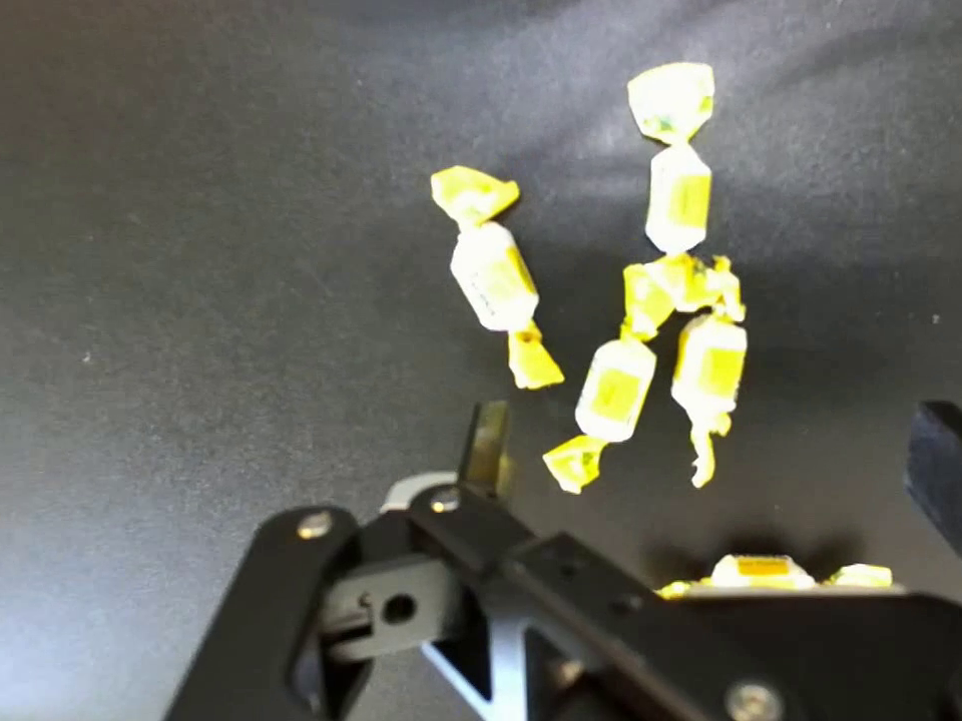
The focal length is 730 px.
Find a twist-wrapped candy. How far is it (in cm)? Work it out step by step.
Position in the image: (474, 196)
Edge pixels: (469, 168), (522, 388)
Apparent span = sqrt((522 - 469)^2 + (388 - 168)^2) = 226 px
True span: about 5.5 cm
Depth = focal length * true span / apparent span = 730 * 5.5 / 226 = 17.8 cm
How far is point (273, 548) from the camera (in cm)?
10.2
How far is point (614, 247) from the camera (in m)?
0.186
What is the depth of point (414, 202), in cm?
18.8
